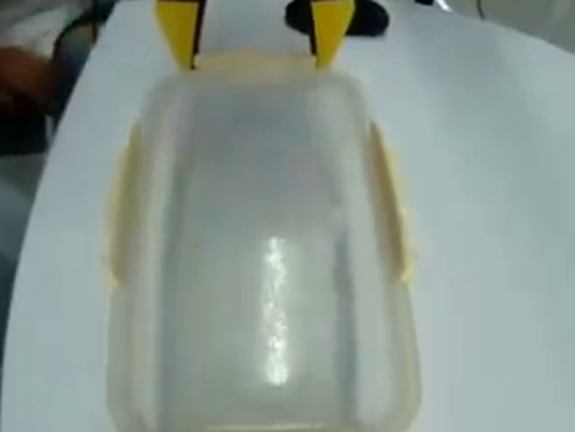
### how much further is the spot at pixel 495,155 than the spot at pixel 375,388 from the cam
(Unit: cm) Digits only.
11.6

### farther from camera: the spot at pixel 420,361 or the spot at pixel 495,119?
spot at pixel 495,119

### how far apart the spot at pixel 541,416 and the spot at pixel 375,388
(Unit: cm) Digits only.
14.2

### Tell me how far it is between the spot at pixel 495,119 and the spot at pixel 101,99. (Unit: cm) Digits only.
34.6

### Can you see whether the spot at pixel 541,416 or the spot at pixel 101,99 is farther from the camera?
spot at pixel 101,99

